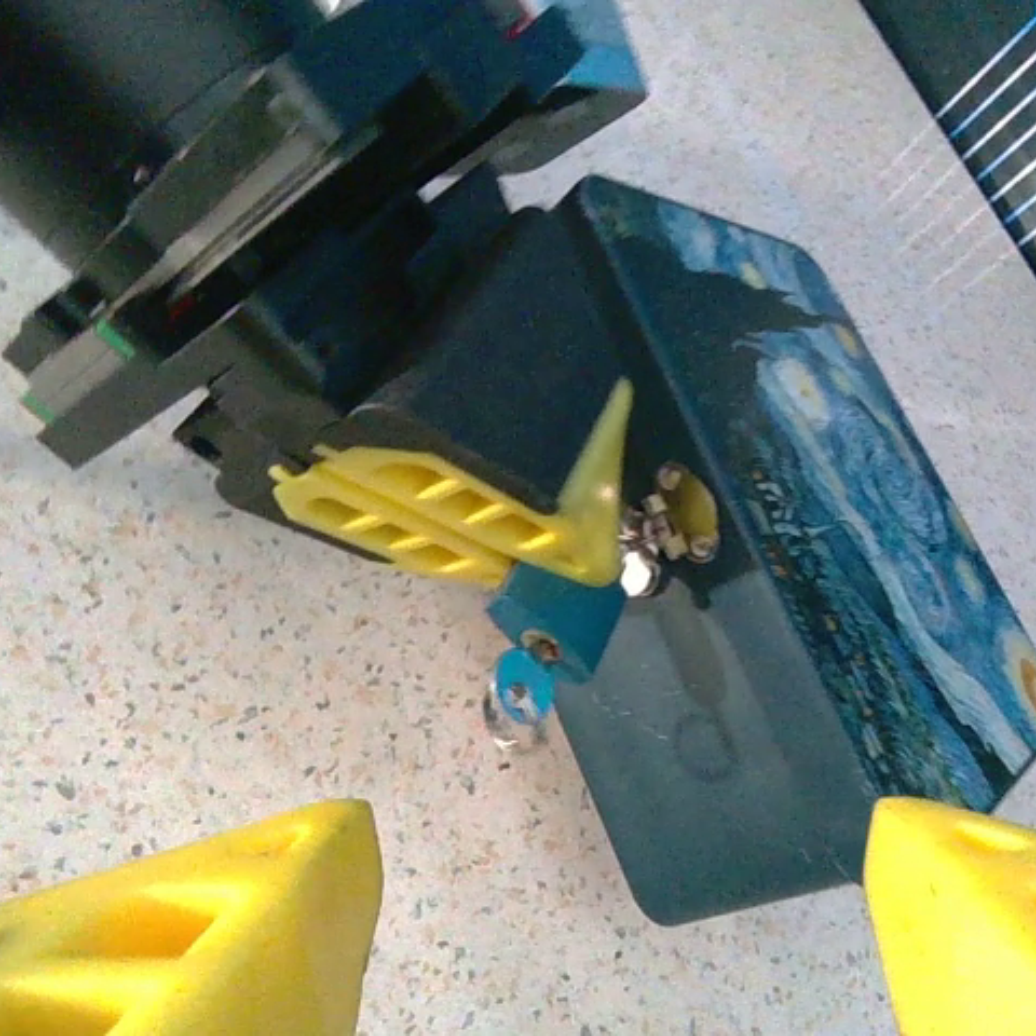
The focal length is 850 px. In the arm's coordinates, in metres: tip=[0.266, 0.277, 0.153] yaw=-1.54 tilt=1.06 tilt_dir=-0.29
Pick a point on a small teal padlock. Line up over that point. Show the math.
Small teal padlock: pixel (557, 609)
Going straight down, the gripper lands at: (334, 927)
Gap right in the picture ≈ 0.016 m
Gap up in the picture ≈ 0.052 m
Picture right, in the arm's axes = (cos(yaw), sin(yaw)) = (cos(-1.54), sin(-1.54)) = (0.031, -1.000)
Picture up, in the arm's axes = (-sin(yaw), cos(yaw)) = (1.000, 0.031)
Move = gap right * picture right + gap up * picture up = 0.016 * (0.031, -1.000) + 0.052 * (1.000, 0.031) = (0.052, -0.014) m
Target = tip + move = (0.266, 0.277) + (0.052, -0.014) = (0.318, 0.263) m
Length of the move = sqrt(0.052^2 + (-0.014)^2) = 0.054 m
Lined up already (within 0.02 m)? 0.054 >= 0.02, so no
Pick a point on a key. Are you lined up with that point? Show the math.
Key: pixel (516, 691)
Going straight down, the gripper lands at: (334, 927)
Gap right in the picture ≈ 0.010 m
Gap up in the picture ≈ 0.036 m
Picture right, in the arm's axes = (cos(yaw), sin(yaw)) = (cos(-1.54), sin(-1.54)) = (0.031, -1.000)
Picture up, in the arm's axes = (-sin(yaw), cos(yaw)) = (1.000, 0.031)
Move = gap right * picture right + gap up * picture up = 0.010 * (0.031, -1.000) + 0.036 * (1.000, 0.031) = (0.036, -0.009) m
Target = tip + move = (0.266, 0.277) + (0.036, -0.009) = (0.302, 0.268) m
Length of the move = sqrt(0.036^2 + (-0.009)^2) = 0.037 m
Lined up (within 0.02 m)? 0.037 >= 0.02, so no
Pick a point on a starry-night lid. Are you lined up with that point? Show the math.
Starry-night lid: pixel (866, 542)
Going straight down, the gripper lands at: (334, 927)
Gap right in the picture ≈ 0.100 m
Gap up in the picture ≈ 0.086 m
Picture right, in the arm's axes = (cos(yaw), sin(yaw)) = (cos(-1.54), sin(-1.54)) = (0.031, -1.000)
Picture up, in the arm's axes = (-sin(yaw), cos(yaw)) = (1.000, 0.031)
Move = gap right * picture right + gap up * picture up = 0.100 * (0.031, -1.000) + 0.086 * (1.000, 0.031) = (0.089, -0.097) m
Target = tip + move = (0.266, 0.277) + (0.089, -0.097) = (0.355, 0.180) m
Length of the move = sqrt(0.089^2 + (-0.097)^2) = 0.132 m
Lined up (within 0.02 m)? 0.132 >= 0.02, so no
